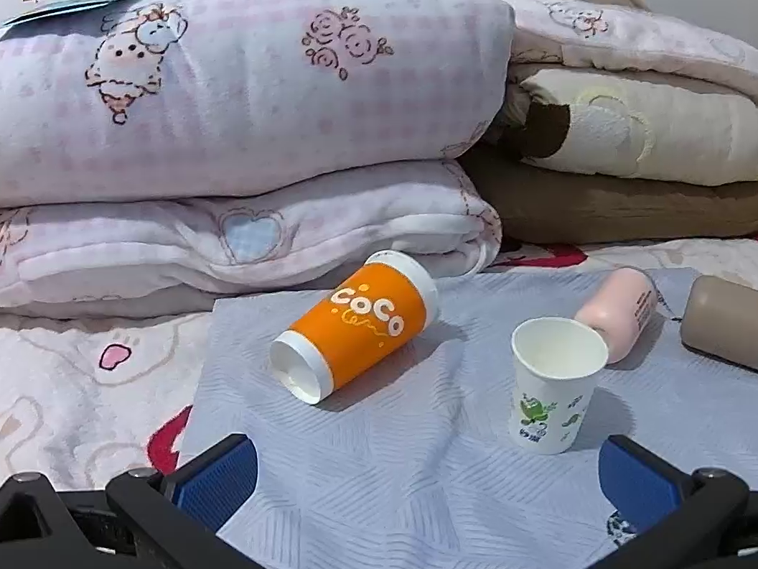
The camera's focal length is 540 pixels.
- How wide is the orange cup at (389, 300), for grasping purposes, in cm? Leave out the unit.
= 6.5
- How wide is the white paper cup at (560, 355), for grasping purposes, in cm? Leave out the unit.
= 5.2
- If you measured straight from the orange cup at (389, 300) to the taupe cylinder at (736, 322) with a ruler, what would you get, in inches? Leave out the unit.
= 12.9
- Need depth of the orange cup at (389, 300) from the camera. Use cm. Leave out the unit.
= 43.4
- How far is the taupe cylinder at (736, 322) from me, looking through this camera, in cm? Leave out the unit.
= 44.8
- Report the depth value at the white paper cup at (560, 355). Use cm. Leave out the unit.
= 38.0
